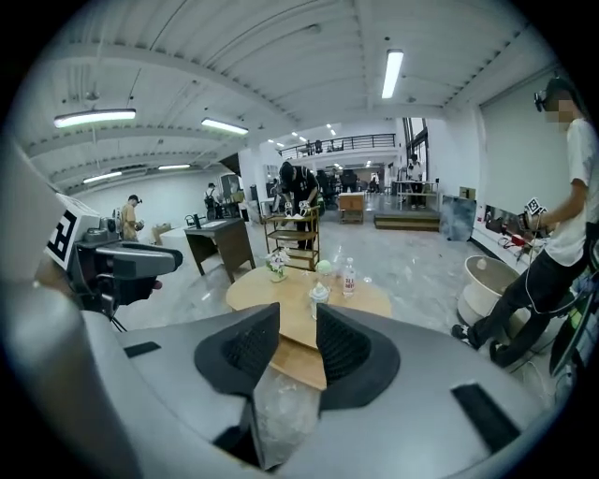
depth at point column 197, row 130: 8.0 feet
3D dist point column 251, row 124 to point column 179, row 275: 12.0 feet
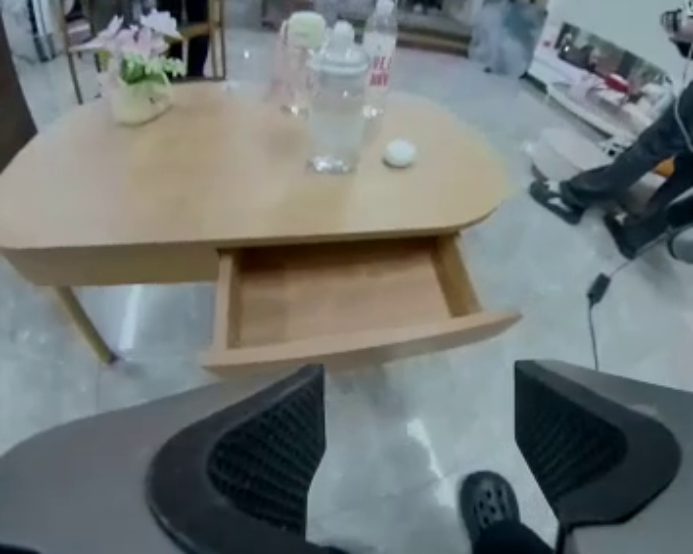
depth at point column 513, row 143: 4.7 feet
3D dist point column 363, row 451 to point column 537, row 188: 4.0 feet
